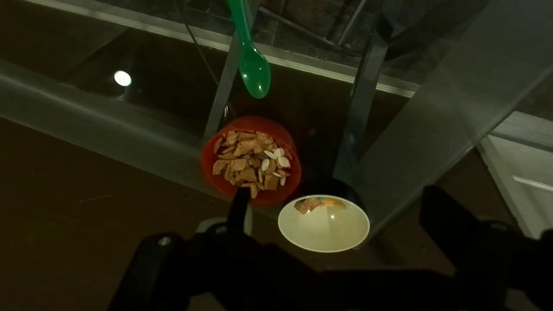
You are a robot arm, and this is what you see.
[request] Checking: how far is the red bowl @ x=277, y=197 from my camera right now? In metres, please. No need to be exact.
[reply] 0.40 meters
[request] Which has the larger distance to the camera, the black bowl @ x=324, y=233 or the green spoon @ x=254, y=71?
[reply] The black bowl
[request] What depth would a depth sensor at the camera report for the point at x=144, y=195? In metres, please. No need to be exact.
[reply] 0.54 meters
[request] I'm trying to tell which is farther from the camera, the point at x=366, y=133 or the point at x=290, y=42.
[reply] The point at x=290, y=42
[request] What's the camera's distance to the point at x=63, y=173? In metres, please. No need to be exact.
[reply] 0.53 meters
